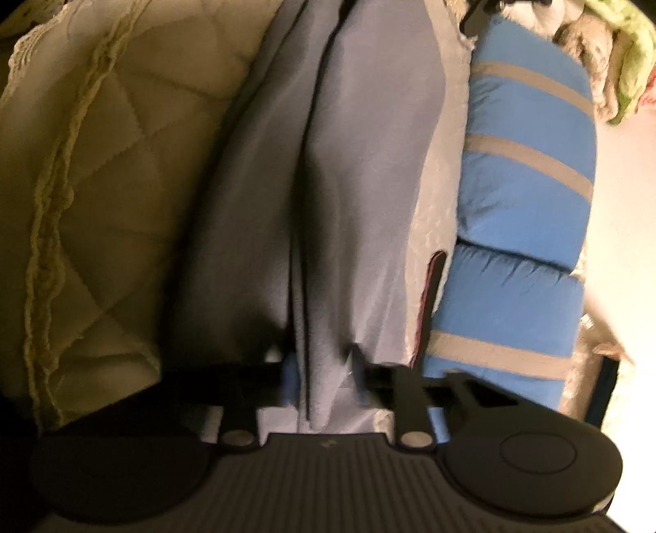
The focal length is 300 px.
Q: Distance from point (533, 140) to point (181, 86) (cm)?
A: 65.0 centimetres
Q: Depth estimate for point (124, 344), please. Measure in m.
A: 0.102 metres
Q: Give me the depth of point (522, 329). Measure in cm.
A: 47.9 centimetres
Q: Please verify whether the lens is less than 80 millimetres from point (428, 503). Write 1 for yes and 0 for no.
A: 1
